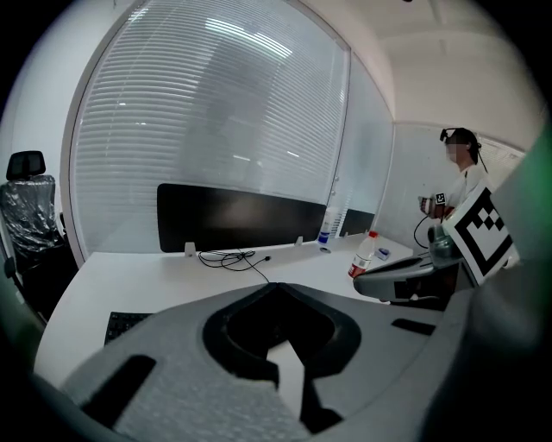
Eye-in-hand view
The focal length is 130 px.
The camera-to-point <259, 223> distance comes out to 22 inches.
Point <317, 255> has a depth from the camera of 26 inches.
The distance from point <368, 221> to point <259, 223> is 55 inches.
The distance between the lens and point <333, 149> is 28 inches.
